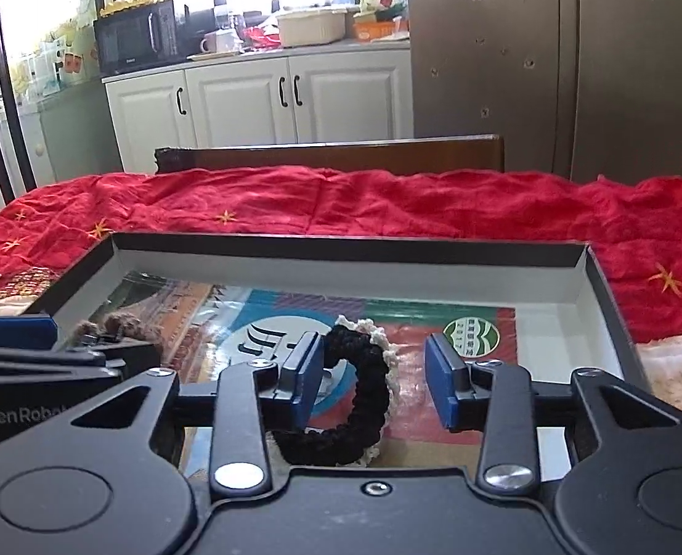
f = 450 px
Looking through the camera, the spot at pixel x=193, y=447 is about nineteen centimetres away.
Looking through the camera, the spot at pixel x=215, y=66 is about one hundred fifty-seven centimetres away.
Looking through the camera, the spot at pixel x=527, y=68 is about one hundred two centimetres away.
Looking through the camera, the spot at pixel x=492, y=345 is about twenty-two centimetres away.
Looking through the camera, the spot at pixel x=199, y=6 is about one hundred sixty-four centimetres away.
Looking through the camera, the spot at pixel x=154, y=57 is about one hundred sixty-two centimetres away.
